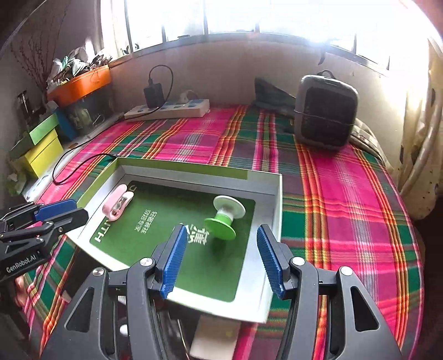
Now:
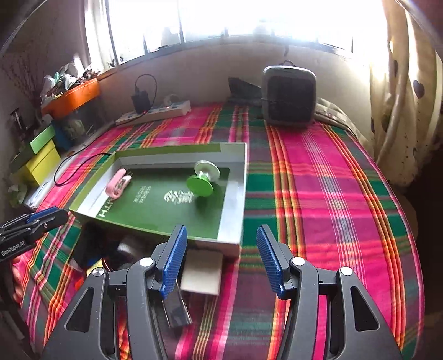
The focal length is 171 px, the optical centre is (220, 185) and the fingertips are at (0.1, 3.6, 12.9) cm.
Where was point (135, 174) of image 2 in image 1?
[139, 190]
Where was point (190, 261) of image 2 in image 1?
[202, 328]
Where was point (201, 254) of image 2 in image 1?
[216, 324]
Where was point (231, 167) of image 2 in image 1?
[258, 199]
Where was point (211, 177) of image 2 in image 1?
[234, 217]
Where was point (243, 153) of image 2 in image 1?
[274, 186]
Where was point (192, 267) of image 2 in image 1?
[204, 335]
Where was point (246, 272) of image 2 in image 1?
[264, 336]
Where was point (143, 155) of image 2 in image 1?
[149, 167]
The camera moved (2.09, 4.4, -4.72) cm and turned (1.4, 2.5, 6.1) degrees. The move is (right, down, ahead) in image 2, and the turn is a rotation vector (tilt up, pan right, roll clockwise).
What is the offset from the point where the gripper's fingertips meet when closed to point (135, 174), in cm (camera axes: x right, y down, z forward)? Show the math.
Match in image 1: (139, 190)
Lens distortion: too large to triangulate
Depth by eye ~ 26.8 cm
Right of the camera ~ -14.6 cm
Down from the camera ~ -2.0 cm
Offset = (right, down, depth) - fingertips = (-14.6, -2.0, 26.8) - (0.1, 3.6, 12.9) = (-14.7, -5.6, 13.9) cm
Between the fingers? no
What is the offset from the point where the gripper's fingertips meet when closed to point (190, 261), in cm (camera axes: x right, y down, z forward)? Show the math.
Match in image 1: (202, 328)
Lens distortion: too large to triangulate
Depth by eye ~ 13.8 cm
Right of the camera ~ -2.7 cm
Down from the camera ~ 6.6 cm
Offset = (right, down, depth) - fingertips = (-2.7, 6.6, 13.8) - (0.1, 3.6, 12.9) = (-2.8, 3.0, 0.9) cm
Between the fingers? no
